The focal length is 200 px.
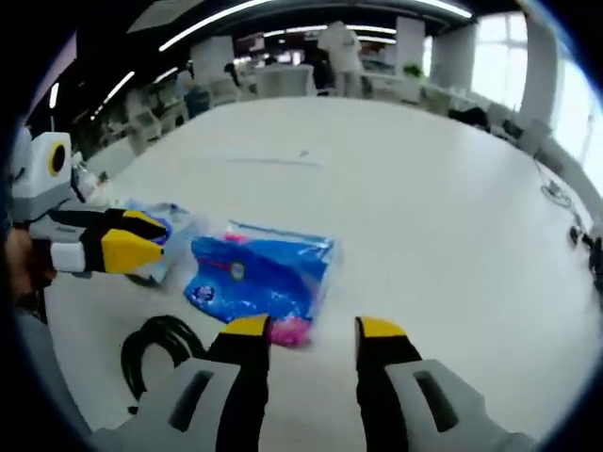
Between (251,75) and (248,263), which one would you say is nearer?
(248,263)

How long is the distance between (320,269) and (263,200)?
154 mm

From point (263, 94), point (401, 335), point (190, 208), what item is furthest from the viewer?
point (263, 94)

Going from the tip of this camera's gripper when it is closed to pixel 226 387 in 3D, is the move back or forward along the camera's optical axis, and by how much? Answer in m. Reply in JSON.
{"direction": "back", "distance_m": 0.081}

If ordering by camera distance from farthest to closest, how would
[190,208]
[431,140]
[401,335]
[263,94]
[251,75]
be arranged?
[251,75], [263,94], [431,140], [190,208], [401,335]

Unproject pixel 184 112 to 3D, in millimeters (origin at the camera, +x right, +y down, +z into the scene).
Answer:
(-2637, -2436, 3002)

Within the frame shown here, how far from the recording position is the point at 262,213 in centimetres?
24.3

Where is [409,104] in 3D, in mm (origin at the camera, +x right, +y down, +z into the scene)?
(1517, -1923, 2371)

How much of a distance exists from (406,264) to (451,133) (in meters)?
0.556

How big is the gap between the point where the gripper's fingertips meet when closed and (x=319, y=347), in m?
0.039

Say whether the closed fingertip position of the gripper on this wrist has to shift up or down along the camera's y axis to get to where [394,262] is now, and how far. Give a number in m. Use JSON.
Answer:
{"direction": "up", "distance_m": 0.023}

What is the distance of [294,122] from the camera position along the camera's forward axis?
18.63 inches

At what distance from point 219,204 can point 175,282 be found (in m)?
0.127

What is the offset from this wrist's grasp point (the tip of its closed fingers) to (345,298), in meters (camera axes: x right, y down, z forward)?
(0.018, 0.005, 0.037)

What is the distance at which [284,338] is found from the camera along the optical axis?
138mm

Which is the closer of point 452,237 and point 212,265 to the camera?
point 212,265

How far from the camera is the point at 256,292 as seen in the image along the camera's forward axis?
0.164 m

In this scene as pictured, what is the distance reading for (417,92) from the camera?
218.0cm

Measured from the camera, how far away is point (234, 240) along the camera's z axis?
0.575ft

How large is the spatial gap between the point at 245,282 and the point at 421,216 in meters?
0.217

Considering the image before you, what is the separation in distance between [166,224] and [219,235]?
9.3 cm

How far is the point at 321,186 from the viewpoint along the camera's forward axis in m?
0.271

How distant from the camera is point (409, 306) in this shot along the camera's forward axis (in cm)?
15.3

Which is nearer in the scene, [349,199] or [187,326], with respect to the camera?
[187,326]

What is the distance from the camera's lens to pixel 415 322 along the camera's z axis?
5.59 inches

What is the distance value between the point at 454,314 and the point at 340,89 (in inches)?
101.37

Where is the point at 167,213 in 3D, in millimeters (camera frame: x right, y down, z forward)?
(-221, -25, 249)
